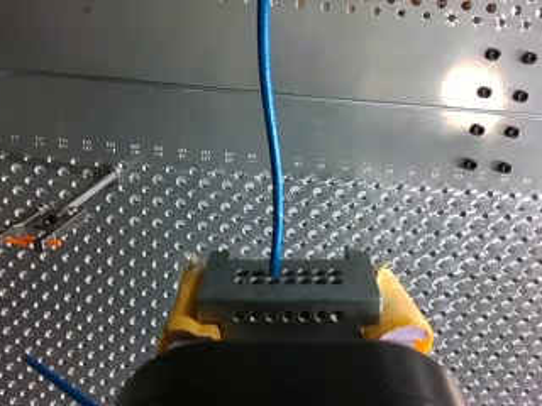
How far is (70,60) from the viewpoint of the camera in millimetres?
418

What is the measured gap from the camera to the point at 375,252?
46.5cm

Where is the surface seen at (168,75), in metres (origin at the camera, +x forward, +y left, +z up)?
(0.420, 0.083, 0.104)

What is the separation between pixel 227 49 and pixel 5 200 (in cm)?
23.4

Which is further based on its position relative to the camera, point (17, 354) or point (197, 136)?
point (17, 354)

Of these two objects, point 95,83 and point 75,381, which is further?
point 75,381

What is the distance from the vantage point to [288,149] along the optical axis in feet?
1.43

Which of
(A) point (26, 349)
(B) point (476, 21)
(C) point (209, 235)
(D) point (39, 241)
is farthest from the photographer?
(A) point (26, 349)

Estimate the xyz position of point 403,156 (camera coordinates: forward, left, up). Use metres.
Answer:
(0.438, -0.114, 0.040)

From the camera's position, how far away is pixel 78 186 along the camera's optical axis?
447 millimetres

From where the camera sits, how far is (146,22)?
409 mm

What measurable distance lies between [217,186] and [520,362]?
0.34 meters

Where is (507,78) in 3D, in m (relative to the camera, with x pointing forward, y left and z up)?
(0.419, -0.193, 0.102)

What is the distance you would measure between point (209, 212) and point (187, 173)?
0.130 ft

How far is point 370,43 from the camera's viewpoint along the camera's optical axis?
412 millimetres

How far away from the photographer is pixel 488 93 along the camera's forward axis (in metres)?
0.42

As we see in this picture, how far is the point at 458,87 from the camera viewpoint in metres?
0.42

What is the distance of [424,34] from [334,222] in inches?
6.75

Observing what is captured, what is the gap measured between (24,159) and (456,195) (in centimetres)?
37.4

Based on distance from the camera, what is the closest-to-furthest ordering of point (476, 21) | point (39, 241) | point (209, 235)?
point (39, 241), point (476, 21), point (209, 235)

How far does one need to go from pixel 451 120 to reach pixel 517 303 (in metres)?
0.19

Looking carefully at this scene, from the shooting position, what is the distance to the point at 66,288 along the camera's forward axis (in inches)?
18.72

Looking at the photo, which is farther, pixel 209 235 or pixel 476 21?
pixel 209 235
